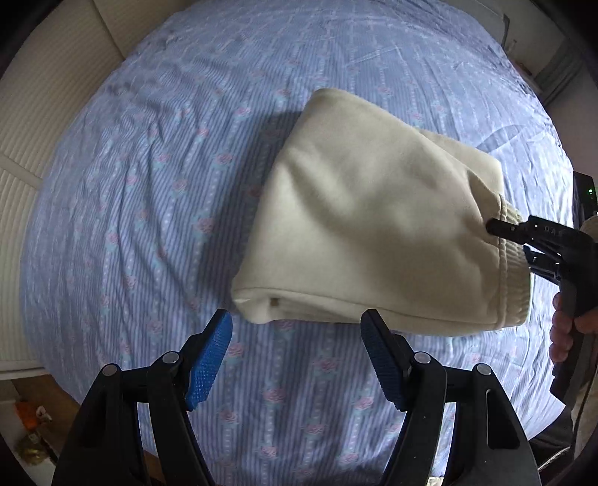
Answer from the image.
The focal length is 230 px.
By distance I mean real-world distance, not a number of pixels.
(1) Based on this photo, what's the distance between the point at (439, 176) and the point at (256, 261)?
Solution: 0.207 meters.
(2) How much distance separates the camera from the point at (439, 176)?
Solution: 0.200 meters.
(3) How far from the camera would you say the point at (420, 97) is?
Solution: 0.278 meters.
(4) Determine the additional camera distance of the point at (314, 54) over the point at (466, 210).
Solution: 0.110 meters.
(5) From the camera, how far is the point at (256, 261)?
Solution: 0.205 meters.
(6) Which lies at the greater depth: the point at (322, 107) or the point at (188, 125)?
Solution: The point at (188, 125).
